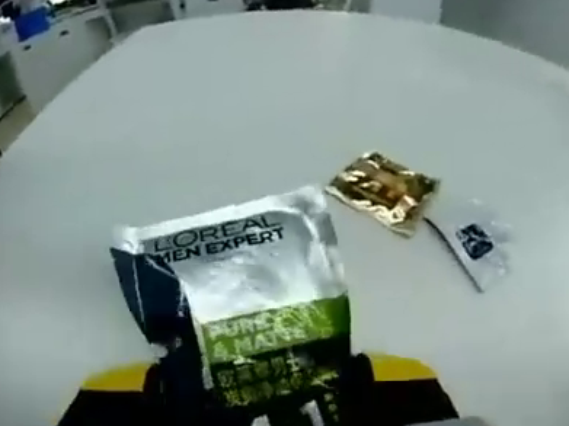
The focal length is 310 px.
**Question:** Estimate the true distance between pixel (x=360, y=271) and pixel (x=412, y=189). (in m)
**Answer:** About 0.082 metres, straight-line.

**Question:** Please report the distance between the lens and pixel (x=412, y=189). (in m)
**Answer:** It's about 0.202 metres away.

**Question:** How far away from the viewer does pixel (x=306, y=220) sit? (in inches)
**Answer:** Roughly 5.6 inches from the viewpoint.

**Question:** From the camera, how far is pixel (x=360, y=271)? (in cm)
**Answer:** 15.7 centimetres.

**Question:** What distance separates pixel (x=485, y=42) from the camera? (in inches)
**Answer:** It's about 28.9 inches away.

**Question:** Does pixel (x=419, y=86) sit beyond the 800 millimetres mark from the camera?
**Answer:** no

